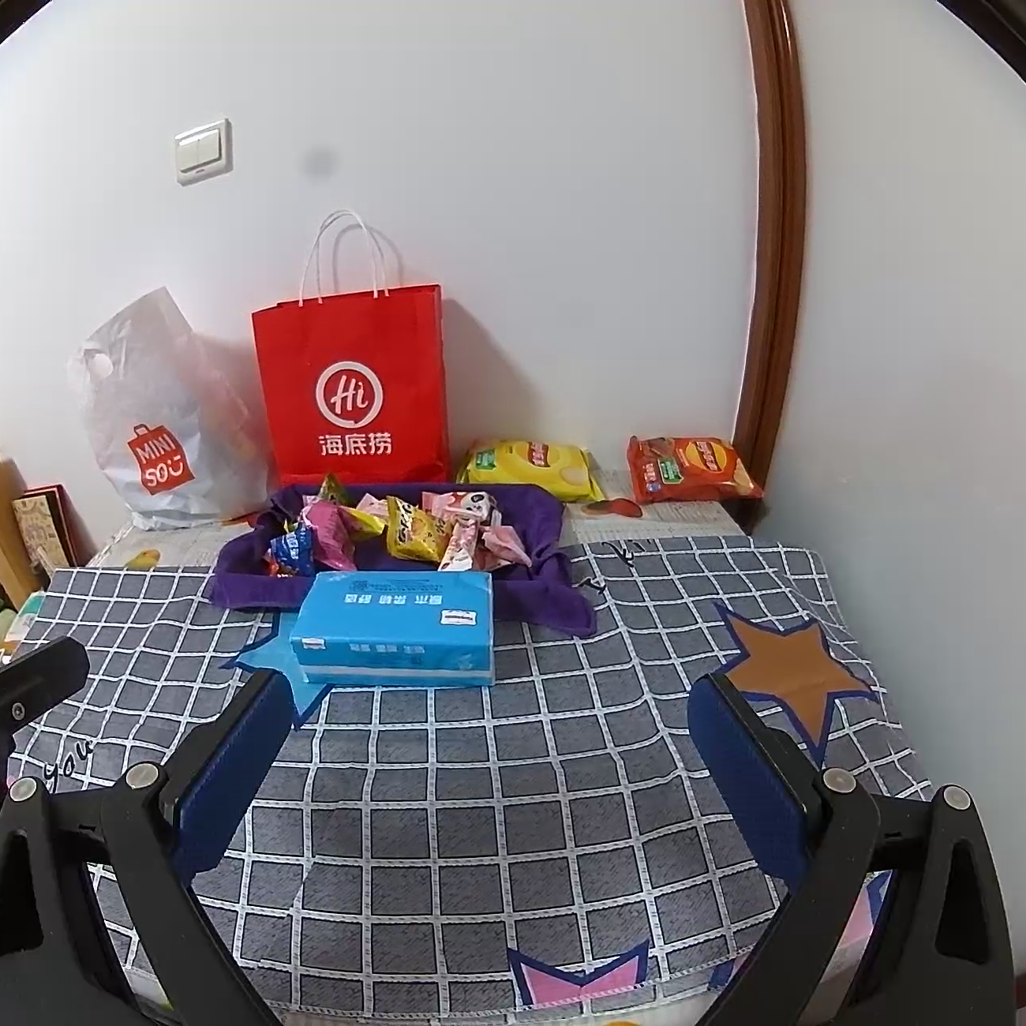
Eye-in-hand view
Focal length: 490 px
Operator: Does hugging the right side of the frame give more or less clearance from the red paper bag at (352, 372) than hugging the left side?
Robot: more
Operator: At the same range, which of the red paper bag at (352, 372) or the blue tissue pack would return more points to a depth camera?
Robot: the red paper bag
